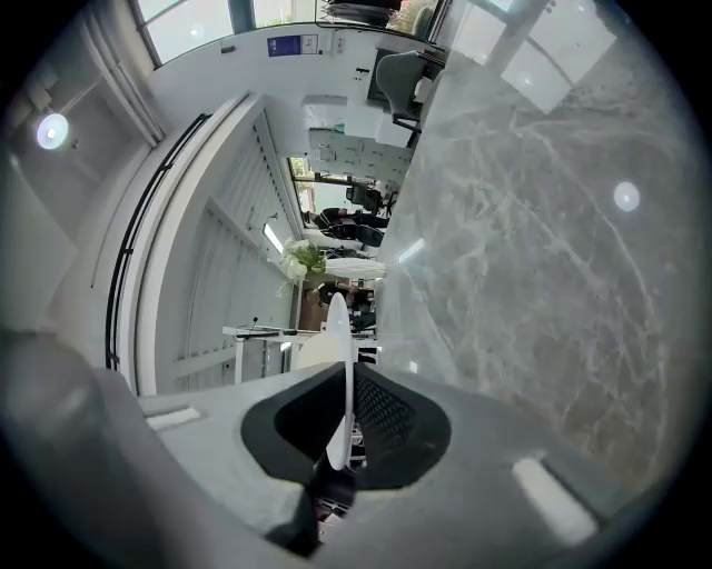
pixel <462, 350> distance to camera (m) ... 0.190
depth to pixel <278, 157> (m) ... 2.784
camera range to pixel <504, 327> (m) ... 0.134
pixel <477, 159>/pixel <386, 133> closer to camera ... pixel <477, 159>
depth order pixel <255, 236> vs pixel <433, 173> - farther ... pixel <255, 236>
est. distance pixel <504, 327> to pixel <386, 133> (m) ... 2.888
